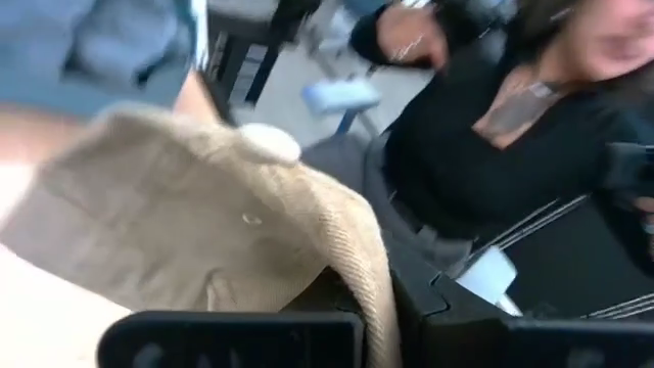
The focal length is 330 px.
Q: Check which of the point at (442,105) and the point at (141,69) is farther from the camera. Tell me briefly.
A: The point at (442,105) is further away.
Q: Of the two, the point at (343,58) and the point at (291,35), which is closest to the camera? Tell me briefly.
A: The point at (291,35) is closer.
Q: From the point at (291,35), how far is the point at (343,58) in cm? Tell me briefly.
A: Close to 225.8 centimetres.
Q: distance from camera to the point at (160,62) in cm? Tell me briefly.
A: I'd estimate 37.6 centimetres.
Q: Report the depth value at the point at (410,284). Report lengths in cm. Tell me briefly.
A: I'd estimate 6.8 centimetres.
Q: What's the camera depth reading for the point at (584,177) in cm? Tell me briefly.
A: 59.6 centimetres, roughly.
